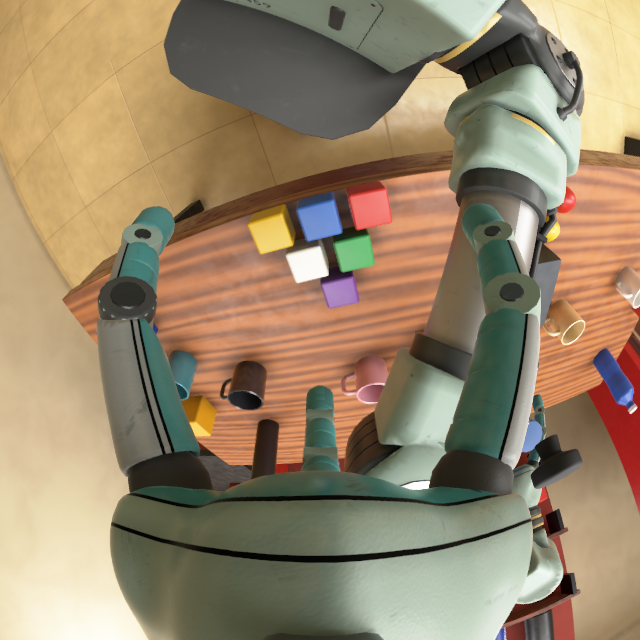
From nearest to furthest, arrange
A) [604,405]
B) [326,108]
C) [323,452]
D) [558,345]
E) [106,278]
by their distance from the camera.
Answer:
[323,452], [326,108], [106,278], [558,345], [604,405]

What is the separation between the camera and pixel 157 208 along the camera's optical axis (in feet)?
0.327

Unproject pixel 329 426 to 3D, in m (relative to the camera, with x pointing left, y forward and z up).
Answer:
(-0.005, 0.153, -0.060)

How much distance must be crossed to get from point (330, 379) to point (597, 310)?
87.7cm

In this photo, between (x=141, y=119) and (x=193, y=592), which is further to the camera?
(x=141, y=119)

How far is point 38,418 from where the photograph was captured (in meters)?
1.048

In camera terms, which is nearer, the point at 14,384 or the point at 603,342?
the point at 603,342

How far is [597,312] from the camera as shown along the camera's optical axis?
59.0 cm

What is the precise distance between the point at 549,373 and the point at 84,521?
2.680m

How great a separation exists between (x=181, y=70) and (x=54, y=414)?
202.8 centimetres

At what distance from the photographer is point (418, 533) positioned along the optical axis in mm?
24

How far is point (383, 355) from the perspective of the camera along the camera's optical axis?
680mm

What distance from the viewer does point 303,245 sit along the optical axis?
1.493 ft

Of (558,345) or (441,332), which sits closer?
(441,332)

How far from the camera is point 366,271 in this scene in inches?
20.71

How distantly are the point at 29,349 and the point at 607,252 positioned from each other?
2675 millimetres

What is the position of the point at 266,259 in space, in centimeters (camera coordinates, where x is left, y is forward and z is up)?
(9.9, 50.8, 11.1)

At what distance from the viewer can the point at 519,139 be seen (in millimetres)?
121

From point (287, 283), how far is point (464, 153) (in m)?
0.423

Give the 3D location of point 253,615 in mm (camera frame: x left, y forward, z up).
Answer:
(7, 16, -29)

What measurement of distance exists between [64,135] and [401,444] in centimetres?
193.3

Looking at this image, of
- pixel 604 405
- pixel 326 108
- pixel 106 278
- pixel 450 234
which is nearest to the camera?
pixel 326 108

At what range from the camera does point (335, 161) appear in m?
1.122
